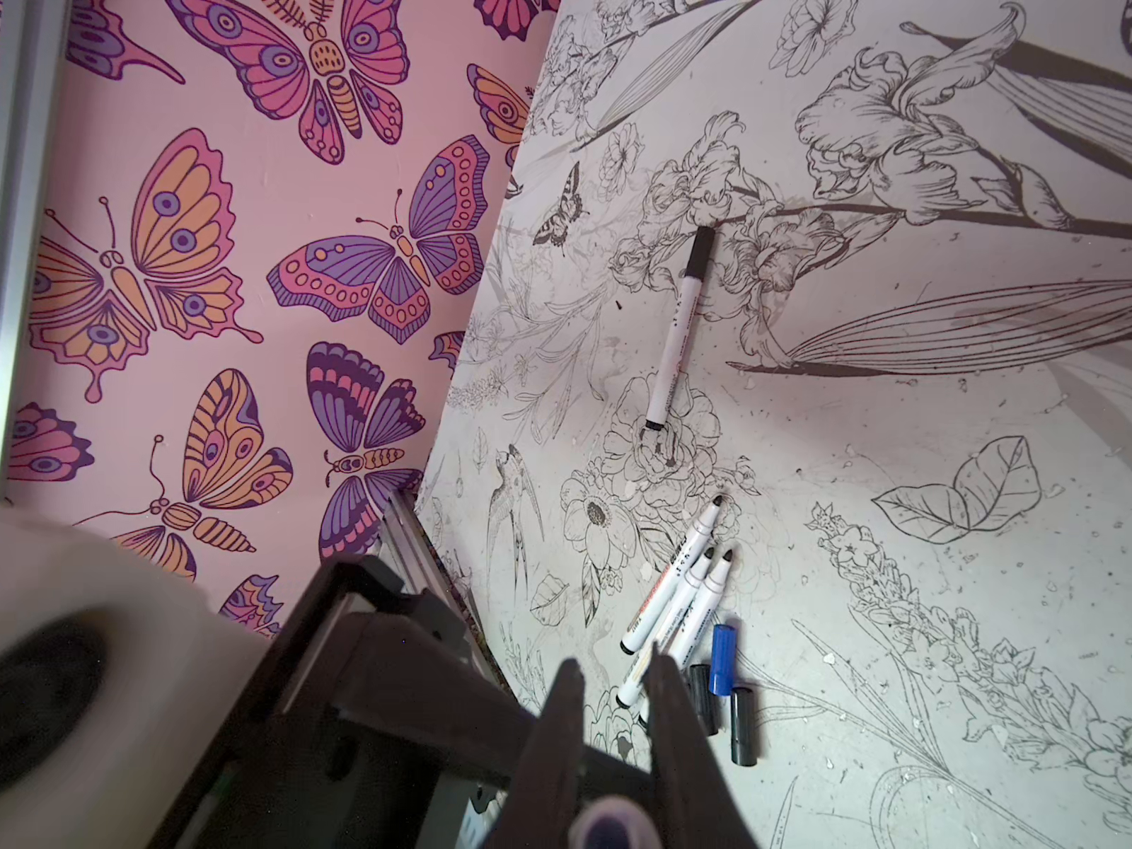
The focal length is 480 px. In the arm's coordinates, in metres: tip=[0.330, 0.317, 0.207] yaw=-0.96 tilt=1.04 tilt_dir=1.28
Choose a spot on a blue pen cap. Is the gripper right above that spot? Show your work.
Blue pen cap: pixel (721, 659)
Going straight down, the gripper lands at: (907, 610)
Gap right in the image ≈ -0.099 m
Gap up in the image ≈ -0.030 m
Image right, in the arm's axes = (cos(yaw), sin(yaw)) = (cos(-0.96), sin(-0.96)) = (0.574, -0.819)
Image up, in the arm's axes = (-sin(yaw), cos(yaw)) = (0.819, 0.574)
Move = gap right × image right + gap up × image up = -0.099 × (0.574, -0.819) + (-0.030) × (0.819, 0.574) = (-0.081, 0.064) m
Goal = tip + move = (0.330, 0.317) + (-0.081, 0.064) = (0.249, 0.381) m
Length of the move = √((-0.081)² + 0.064²) = 0.103 m
Lined up (within 0.02 m)? 0.103 ≥ 0.02, so no
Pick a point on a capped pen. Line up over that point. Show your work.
Capped pen: pixel (678, 331)
Going straight down, the gripper lands at: (907, 610)
Gap right in the image ≈ -0.113 m
Gap up in the image ≈ 0.165 m
Image right, in the arm's axes = (cos(yaw), sin(yaw)) = (cos(-0.96), sin(-0.96)) = (0.574, -0.819)
Image up, in the arm's axes = (-sin(yaw), cos(yaw)) = (0.819, 0.574)
Move = gap right × image right + gap up × image up = -0.113 × (0.574, -0.819) + 0.165 × (0.819, 0.574) = (0.070, 0.187) m
Goal = tip + move = (0.330, 0.317) + (0.070, 0.187) = (0.400, 0.504) m
Length of the move = √(0.070² + 0.187²) = 0.200 m
Lined up before moving (within 0.02 m)? 0.200 ≥ 0.02, so no
